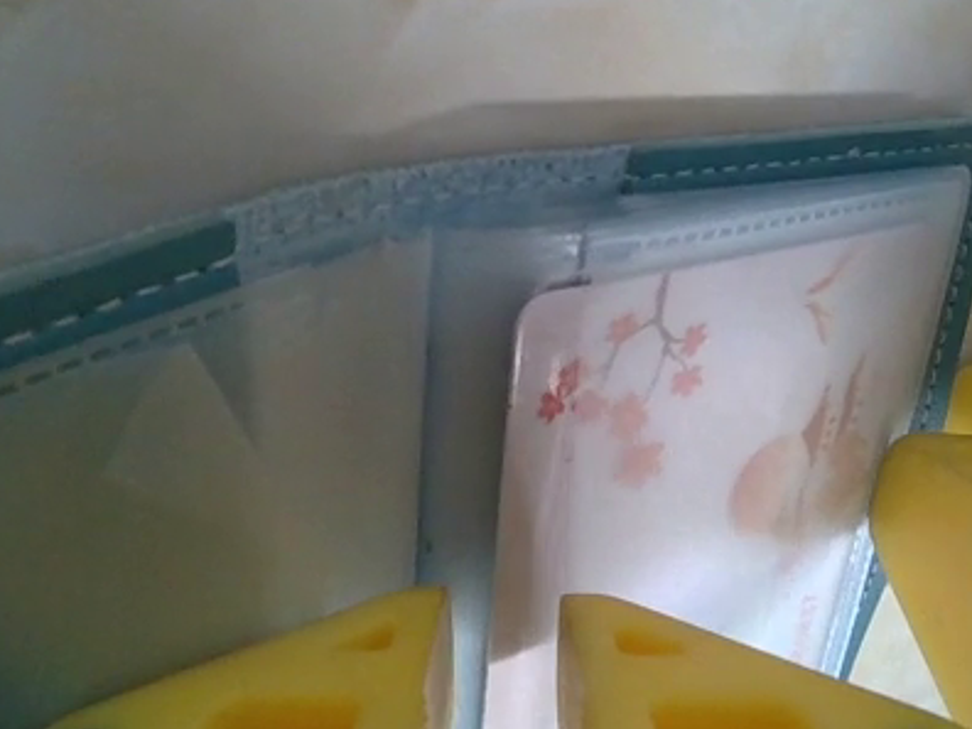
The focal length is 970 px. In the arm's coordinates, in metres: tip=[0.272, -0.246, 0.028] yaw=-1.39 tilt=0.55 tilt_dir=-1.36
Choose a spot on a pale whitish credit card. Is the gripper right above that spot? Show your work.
Pale whitish credit card: at (688, 425)
Spot straight below the gripper: (495, 623)
Gap right in the image ≈ 0.022 m
Gap up in the image ≈ 0.016 m
Image right, in the arm's axes = (cos(yaw), sin(yaw)) = (cos(-1.39), sin(-1.39)) = (0.180, -0.984)
Image up, in the arm's axes = (-sin(yaw), cos(yaw)) = (0.984, 0.180)
Move = gap right · image right + gap up · image up = 0.022 · (0.180, -0.984) + 0.016 · (0.984, 0.180) = (0.020, -0.019) m
Goal = tip + move = (0.272, -0.246) + (0.020, -0.019) = (0.292, -0.265) m
Distance to move = √(0.020² + (-0.019)²) = 0.028 m
Lined up (within 0.02 m)? 0.028 ≥ 0.02, so no
